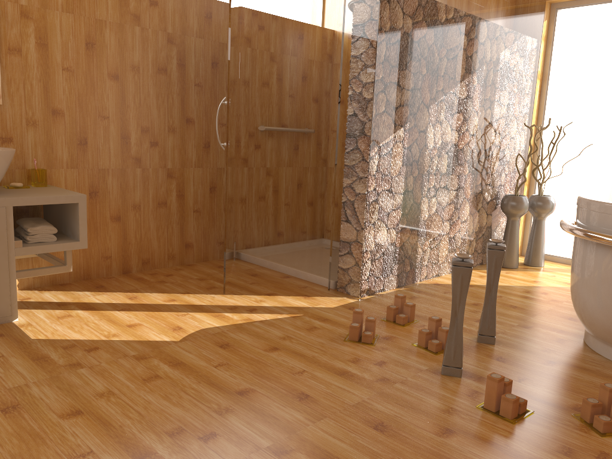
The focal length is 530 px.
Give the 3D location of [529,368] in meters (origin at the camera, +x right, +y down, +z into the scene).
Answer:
(0.92, 0.57, 2.18)

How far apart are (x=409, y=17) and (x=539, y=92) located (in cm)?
184

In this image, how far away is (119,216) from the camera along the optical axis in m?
3.23

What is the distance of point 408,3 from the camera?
288cm

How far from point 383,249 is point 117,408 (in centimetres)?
178

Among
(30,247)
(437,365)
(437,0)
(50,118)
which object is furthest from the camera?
(437,0)

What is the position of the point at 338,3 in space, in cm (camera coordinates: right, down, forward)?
(26, -179, 421)

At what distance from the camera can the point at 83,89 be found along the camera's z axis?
296 cm

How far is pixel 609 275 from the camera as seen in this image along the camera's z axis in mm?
2142

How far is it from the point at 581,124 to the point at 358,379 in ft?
10.3

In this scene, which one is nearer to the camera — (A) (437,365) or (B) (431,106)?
(A) (437,365)

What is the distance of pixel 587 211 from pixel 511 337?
0.69 m

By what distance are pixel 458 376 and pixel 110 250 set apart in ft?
7.13

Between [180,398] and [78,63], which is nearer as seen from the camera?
[180,398]

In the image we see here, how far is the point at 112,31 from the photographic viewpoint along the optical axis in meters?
3.03

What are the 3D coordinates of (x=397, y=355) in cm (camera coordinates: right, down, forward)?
(39, 53, 225)

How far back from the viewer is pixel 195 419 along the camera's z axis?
5.49 ft

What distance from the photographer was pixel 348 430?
5.43 ft

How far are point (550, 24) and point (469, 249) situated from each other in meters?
1.92

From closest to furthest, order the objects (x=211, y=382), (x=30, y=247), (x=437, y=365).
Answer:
(x=211, y=382) → (x=437, y=365) → (x=30, y=247)

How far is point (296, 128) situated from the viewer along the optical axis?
4064mm

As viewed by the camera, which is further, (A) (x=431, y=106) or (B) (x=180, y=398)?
(A) (x=431, y=106)

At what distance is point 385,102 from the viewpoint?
2.87 meters
